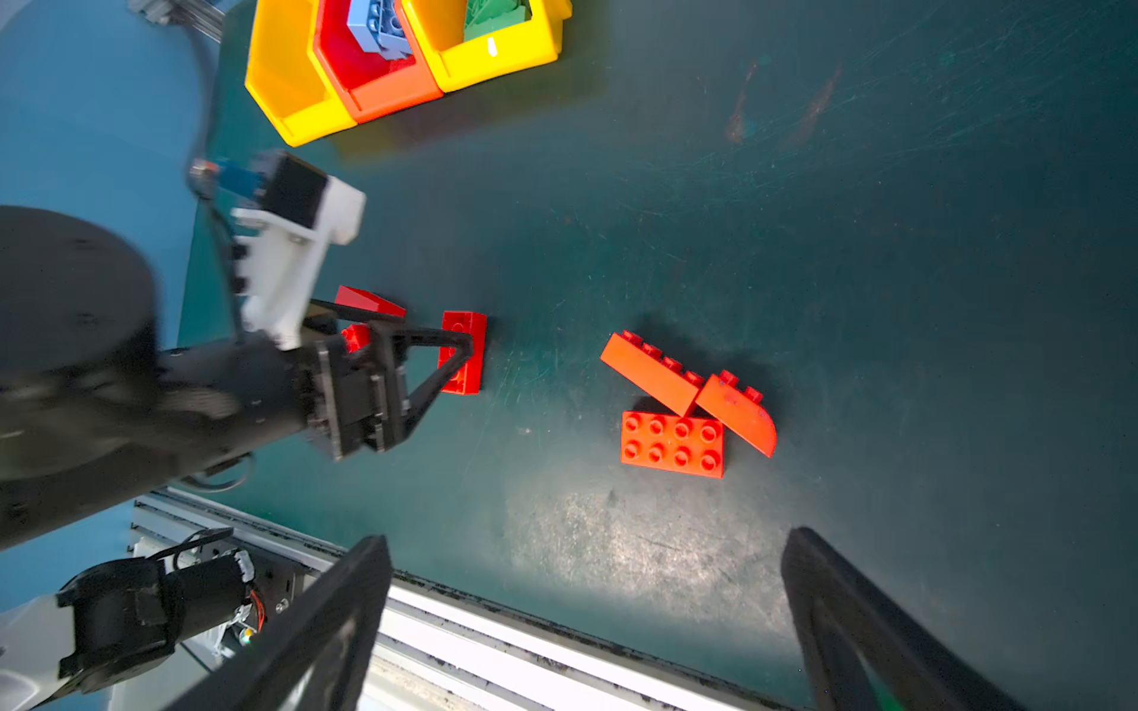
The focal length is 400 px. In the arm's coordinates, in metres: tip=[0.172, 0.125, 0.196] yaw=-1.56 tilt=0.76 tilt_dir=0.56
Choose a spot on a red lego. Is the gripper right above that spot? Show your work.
Red lego: pixel (665, 442)
Where the gripper would land: (688, 463)
Error right in the image ≈ -0.013 m
Error up in the image ≈ 0.011 m
Image right, in the arm's axes = (cos(yaw), sin(yaw)) = (cos(-1.56), sin(-1.56)) = (0.011, -1.000)
Image up, in the arm's axes = (-sin(yaw), cos(yaw)) = (1.000, 0.011)
Move = error right * image right + error up * image up = -0.013 * (0.011, -1.000) + 0.011 * (1.000, 0.011) = (0.011, 0.013) m
Target = tip + move = (0.172, 0.125) + (0.011, 0.013) = (0.183, 0.138) m
Distance to move = sqrt(0.011^2 + 0.013^2) = 0.017 m
Lined up (within 0.02 m)? 0.017 < 0.02, so yes
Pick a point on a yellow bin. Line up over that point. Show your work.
Yellow bin: pixel (523, 45)
Where the gripper would land: (688, 463)
Error right in the image ≈ -0.110 m
Error up in the image ≈ 0.300 m
Image right, in the arm's axes = (cos(yaw), sin(yaw)) = (cos(-1.56), sin(-1.56)) = (0.011, -1.000)
Image up, in the arm's axes = (-sin(yaw), cos(yaw)) = (1.000, 0.011)
Move = error right * image right + error up * image up = -0.110 * (0.011, -1.000) + 0.300 * (1.000, 0.011) = (0.299, 0.113) m
Target = tip + move = (0.172, 0.125) + (0.299, 0.113) = (0.471, 0.238) m
Distance to move = sqrt(0.299^2 + 0.113^2) = 0.320 m
Lined up before moving (within 0.02 m)? 0.320 >= 0.02, so no
